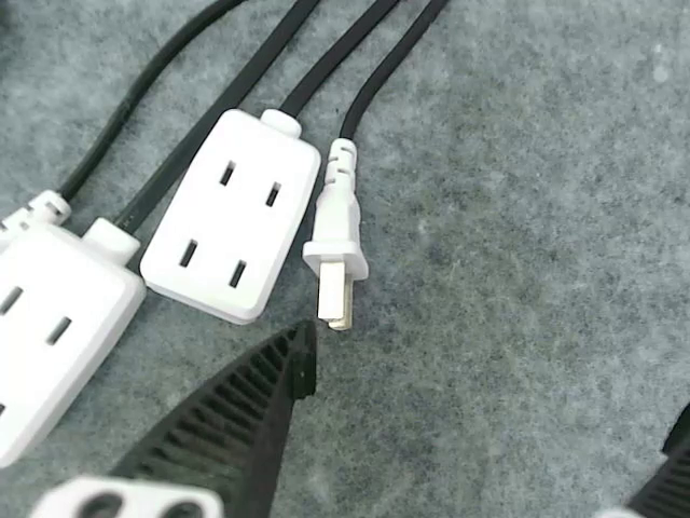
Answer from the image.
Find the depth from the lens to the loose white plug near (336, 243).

12.2 cm

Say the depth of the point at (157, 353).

12.8 cm

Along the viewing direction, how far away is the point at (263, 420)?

9.3 cm

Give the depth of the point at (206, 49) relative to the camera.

14.0 cm

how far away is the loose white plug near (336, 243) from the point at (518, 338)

6.8 cm

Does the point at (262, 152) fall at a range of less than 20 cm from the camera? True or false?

True

